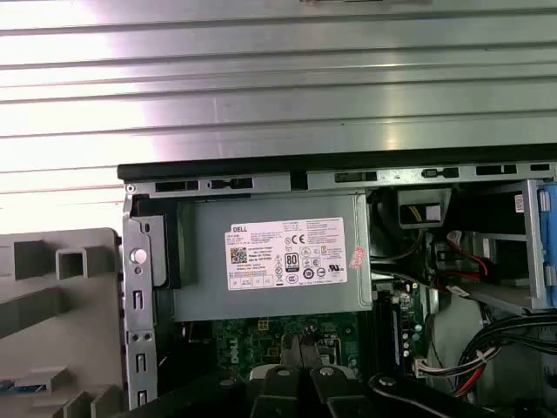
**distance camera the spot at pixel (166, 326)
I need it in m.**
0.237

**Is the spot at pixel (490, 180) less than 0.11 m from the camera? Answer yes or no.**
no

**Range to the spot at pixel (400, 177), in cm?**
21.9

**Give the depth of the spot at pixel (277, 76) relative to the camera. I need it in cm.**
38.7

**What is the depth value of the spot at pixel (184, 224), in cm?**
22.2

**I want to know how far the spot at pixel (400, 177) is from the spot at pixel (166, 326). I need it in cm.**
18.6

